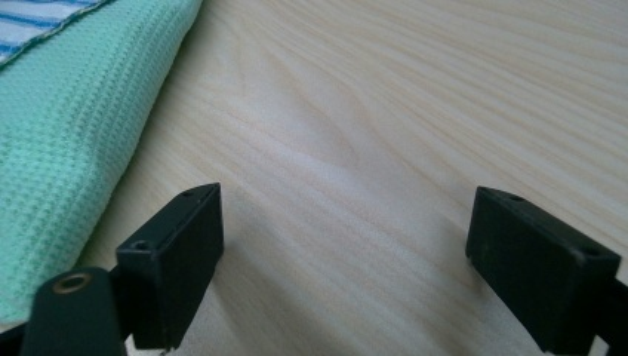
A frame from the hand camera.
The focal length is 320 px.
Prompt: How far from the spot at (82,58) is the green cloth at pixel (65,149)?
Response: Roughly 47 millimetres.

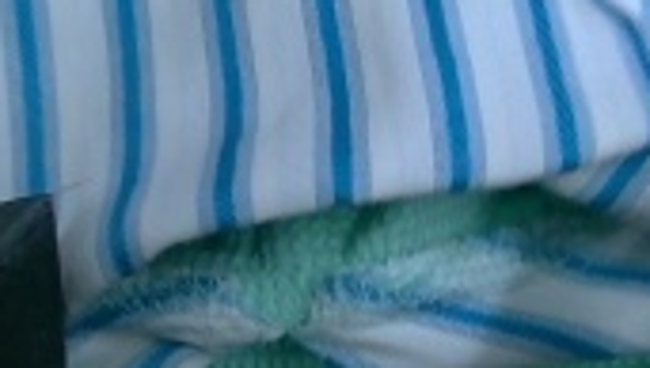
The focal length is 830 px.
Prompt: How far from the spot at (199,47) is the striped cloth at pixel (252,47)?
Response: Roughly 6 millimetres.

